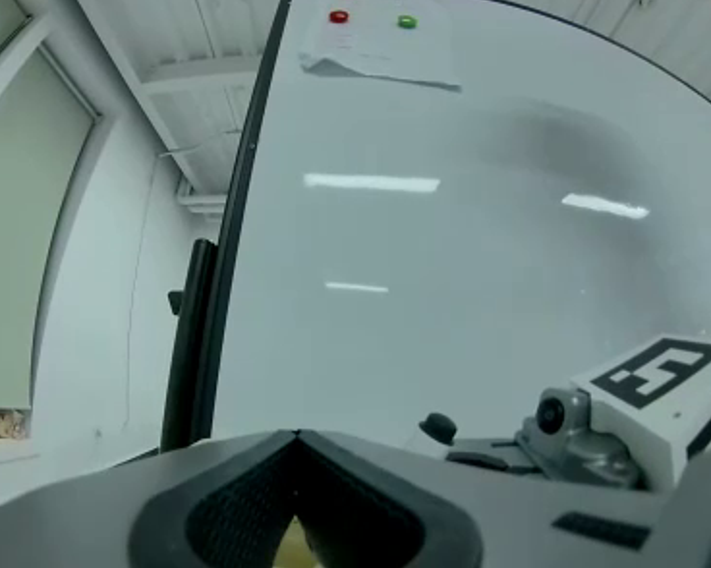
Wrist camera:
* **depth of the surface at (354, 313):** 23.9 cm.
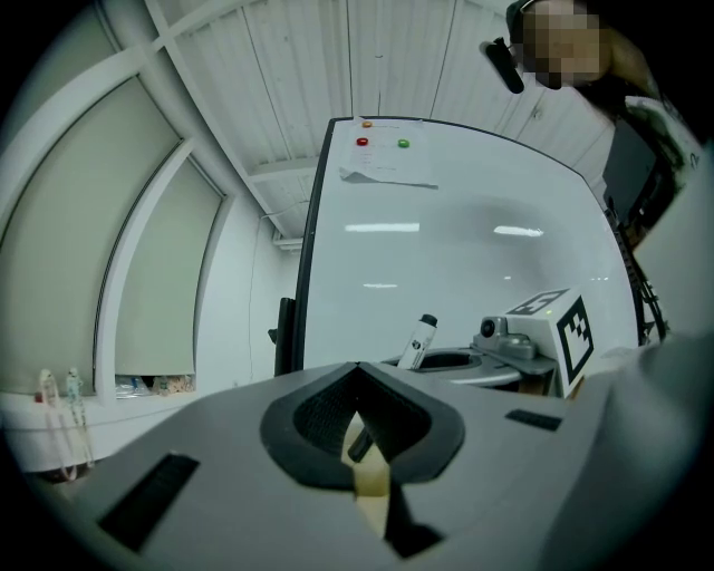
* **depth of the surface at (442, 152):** 31.3 cm.
